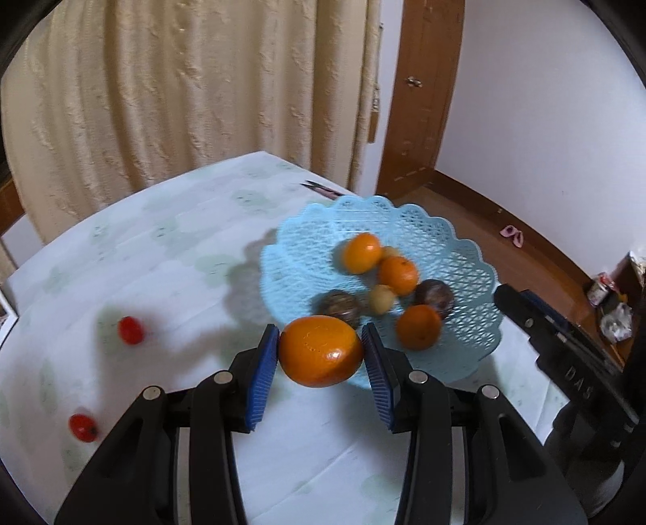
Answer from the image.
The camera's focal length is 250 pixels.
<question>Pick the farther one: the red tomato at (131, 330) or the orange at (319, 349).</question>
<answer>the red tomato</answer>
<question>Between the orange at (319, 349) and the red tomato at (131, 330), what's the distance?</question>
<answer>0.186 metres</answer>
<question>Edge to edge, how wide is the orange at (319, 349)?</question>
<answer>0.039 metres</answer>
